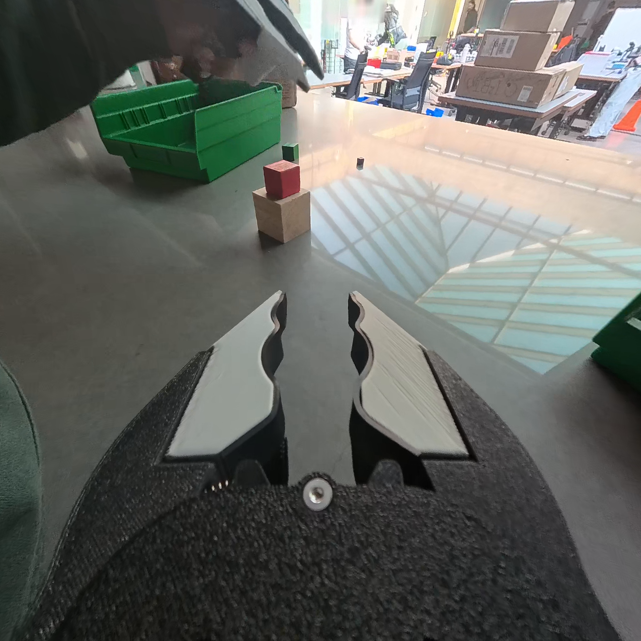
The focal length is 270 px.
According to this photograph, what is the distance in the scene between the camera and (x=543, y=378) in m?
0.22

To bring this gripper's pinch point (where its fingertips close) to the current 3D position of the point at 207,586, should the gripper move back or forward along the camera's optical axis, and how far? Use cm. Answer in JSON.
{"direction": "back", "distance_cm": 11.2}

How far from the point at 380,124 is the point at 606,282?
0.69 metres

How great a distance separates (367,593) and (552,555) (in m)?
0.04

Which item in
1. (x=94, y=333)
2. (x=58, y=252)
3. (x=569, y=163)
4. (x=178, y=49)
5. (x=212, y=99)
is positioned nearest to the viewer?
(x=94, y=333)

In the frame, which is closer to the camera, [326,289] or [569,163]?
[326,289]

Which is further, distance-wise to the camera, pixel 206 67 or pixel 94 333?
pixel 206 67

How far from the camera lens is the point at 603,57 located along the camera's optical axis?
389.5 centimetres

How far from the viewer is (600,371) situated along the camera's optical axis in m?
0.22

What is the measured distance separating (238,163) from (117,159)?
0.831ft

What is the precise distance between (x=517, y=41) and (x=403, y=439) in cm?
281.2

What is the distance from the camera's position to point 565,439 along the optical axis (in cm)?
18.5

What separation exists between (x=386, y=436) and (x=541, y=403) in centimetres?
20.5

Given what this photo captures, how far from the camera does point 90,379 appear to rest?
8.29 inches

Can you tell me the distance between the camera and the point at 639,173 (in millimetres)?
520

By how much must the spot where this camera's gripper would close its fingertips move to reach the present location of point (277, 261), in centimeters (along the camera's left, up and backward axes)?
(5.0, 5.5, -16.5)

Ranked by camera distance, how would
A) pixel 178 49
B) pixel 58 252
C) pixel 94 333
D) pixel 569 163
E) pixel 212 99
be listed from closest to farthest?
pixel 94 333 < pixel 178 49 < pixel 58 252 < pixel 569 163 < pixel 212 99

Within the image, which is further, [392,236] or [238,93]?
[238,93]

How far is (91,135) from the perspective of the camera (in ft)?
2.10

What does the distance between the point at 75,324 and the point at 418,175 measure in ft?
1.81

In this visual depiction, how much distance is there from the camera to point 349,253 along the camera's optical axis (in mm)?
330

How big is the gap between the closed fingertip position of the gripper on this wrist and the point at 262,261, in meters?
0.19

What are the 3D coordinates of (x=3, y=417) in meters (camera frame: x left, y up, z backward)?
(0.209, -0.064, -0.177)

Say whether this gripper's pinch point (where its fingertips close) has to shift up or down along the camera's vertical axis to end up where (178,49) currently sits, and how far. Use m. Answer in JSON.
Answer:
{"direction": "up", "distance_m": 0.288}

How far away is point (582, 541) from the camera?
14.8cm

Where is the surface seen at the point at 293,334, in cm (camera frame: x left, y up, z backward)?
(2.4, -1.2, -24.4)

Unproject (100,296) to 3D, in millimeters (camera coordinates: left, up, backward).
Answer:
(224, 25, -274)
